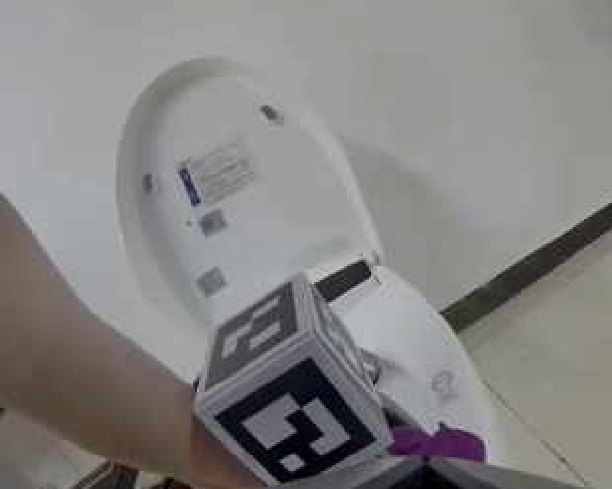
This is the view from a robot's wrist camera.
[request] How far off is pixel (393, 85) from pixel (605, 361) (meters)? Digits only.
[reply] 0.946
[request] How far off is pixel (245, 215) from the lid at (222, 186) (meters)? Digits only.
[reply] 0.077
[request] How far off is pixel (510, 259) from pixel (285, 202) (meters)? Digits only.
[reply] 0.799
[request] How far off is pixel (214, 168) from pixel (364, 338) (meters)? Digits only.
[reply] 0.443
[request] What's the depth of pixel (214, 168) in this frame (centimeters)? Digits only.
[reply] 63.5
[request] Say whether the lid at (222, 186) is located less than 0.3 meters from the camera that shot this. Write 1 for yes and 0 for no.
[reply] 0
